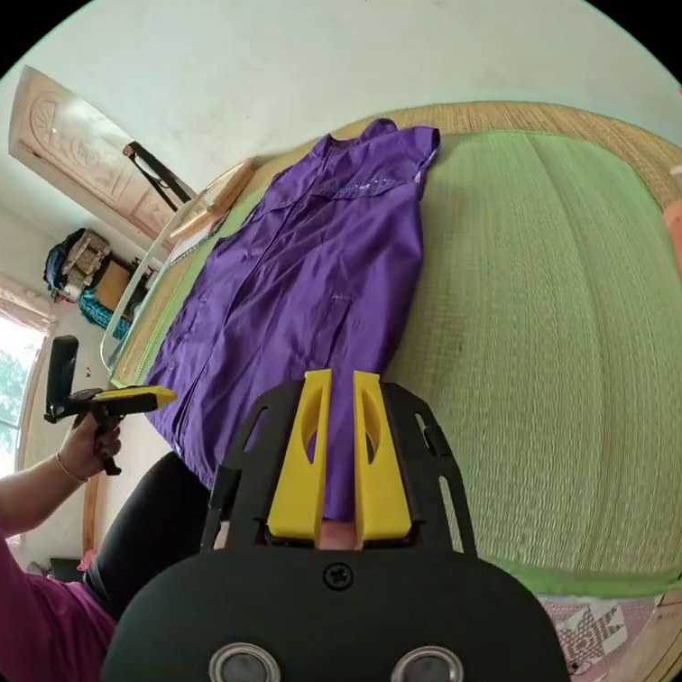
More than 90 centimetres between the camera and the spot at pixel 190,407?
no
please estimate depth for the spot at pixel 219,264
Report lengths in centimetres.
56.2 centimetres.
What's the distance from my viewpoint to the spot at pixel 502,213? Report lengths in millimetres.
281 millimetres from the camera.
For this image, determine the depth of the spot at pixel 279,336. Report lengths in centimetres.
The camera is 33.0 centimetres from the spot at pixel 279,336.
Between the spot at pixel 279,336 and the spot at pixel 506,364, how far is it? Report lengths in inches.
Roughly 10.4 inches in a straight line.
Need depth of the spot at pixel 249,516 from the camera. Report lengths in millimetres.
Approximately 54 millimetres.
